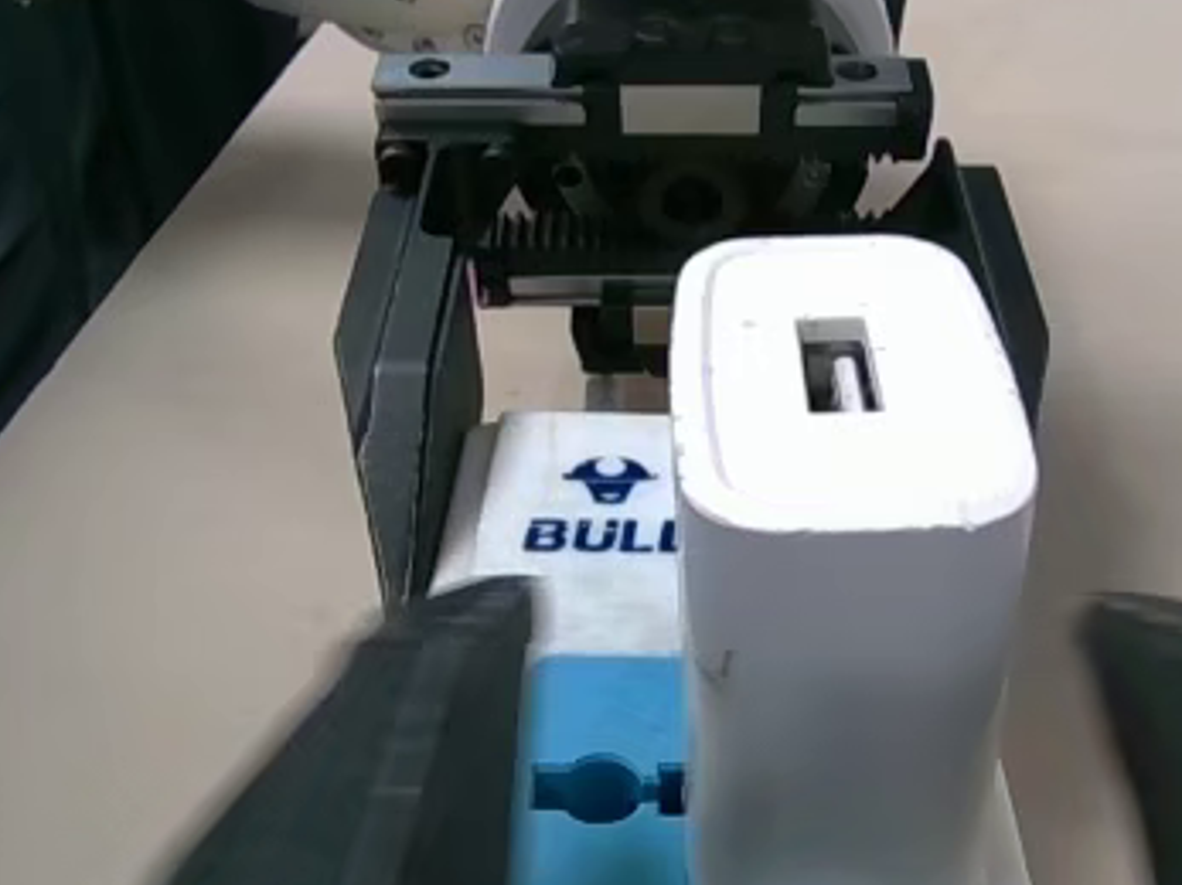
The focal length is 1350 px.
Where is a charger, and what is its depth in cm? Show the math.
Pixel: (849, 593)
Edge pixels: (684, 615), (1017, 600)
Apparent size = √((1017 − 684)² + (615 − 600)²) = 333 px
Real size ≈ 2.2 cm
Depth = focal length × real size / apparent size = 1350 × 2.2 / 333 = 8.9 cm
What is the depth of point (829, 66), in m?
0.169
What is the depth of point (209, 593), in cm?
19.5
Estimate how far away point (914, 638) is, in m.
0.091
